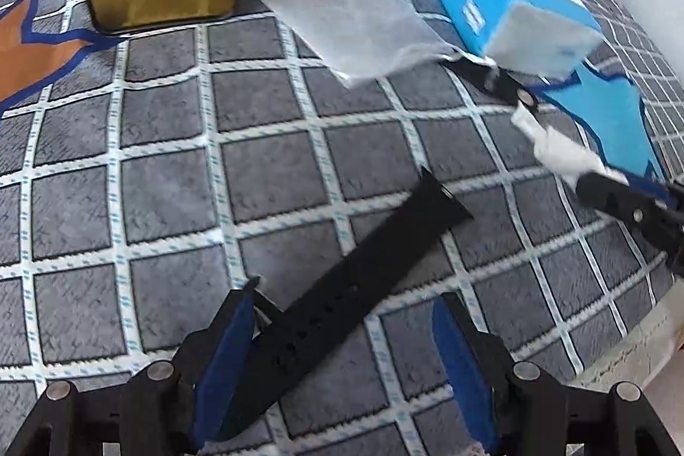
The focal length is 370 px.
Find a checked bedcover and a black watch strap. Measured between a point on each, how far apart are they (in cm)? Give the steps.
Checked bedcover: at (170, 161), depth ≈ 13.2 cm
Black watch strap: at (350, 287), depth ≈ 13.2 cm
Difference across the image ≈ 8.4 cm
Depth difference = 13.2 - 13.2 = 0.0 cm
Distance = √(difference across the image² + depth difference²) = √(8.4² + 0.0²) = 8.4 cm
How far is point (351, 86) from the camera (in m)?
0.169
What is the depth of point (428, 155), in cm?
16.2
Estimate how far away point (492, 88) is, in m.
0.192
